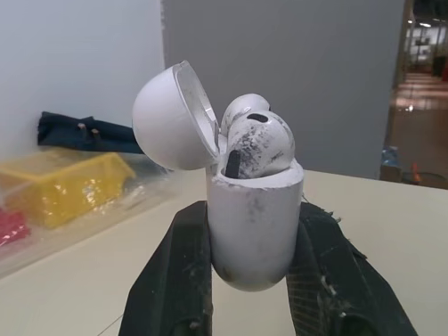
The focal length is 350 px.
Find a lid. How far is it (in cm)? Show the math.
Location: (170, 118)
Edges: (153, 77), (194, 169)
Size in the image = √((194 − 153)² + (169 − 77)²) = 101 px
Actual size ≈ 2.1 cm
Depth = focal length × actual size / size in the image = 350 × 2.1 / 101 = 7.3 cm
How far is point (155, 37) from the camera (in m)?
0.859
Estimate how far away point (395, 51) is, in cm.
72.6
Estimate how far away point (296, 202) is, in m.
0.071
